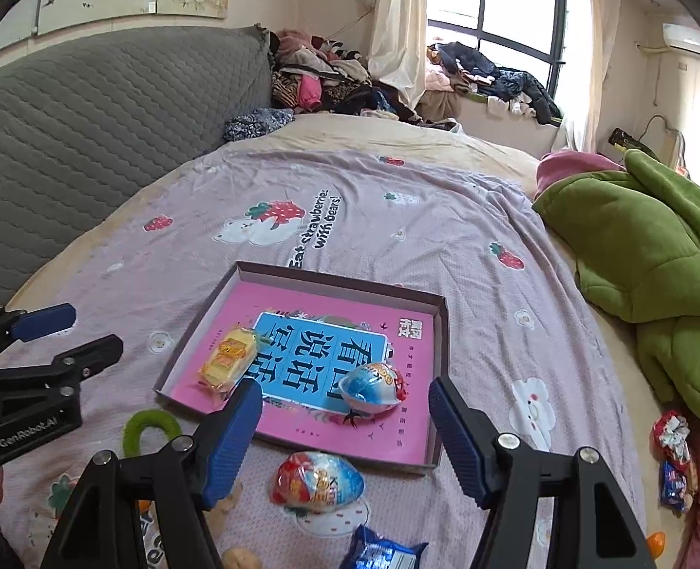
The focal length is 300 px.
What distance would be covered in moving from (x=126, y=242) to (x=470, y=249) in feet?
2.230

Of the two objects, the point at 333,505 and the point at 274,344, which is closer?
the point at 333,505

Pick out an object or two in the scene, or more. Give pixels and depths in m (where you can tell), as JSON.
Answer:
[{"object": "grey quilted headboard", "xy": [83, 110]}, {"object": "green blanket", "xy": [662, 275]}, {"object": "yellow snack pack", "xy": [229, 356], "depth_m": 0.302}, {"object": "green ring", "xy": [148, 431]}, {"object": "red egg toy", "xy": [319, 483], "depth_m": 0.191}, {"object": "blue egg toy", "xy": [372, 385], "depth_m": 0.256}]

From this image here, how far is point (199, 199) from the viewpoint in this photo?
61.5cm

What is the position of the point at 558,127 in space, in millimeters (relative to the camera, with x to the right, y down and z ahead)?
(1903, -1480, 1964)

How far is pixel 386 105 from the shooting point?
5.735 ft

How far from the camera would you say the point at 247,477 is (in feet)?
0.736

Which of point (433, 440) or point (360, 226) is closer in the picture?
point (433, 440)

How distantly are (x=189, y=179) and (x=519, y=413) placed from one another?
0.870m

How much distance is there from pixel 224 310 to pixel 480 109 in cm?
267.6

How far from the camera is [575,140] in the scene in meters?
1.830

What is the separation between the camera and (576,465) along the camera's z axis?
5.8 cm

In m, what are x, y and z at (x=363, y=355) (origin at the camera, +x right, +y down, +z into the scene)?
(0.016, 0.083, 0.343)

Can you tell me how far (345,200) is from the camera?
61.3 cm

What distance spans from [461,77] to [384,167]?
84.92 inches

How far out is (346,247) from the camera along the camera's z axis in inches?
19.62

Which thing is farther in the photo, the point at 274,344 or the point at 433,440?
the point at 274,344

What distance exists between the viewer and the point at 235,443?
84 mm
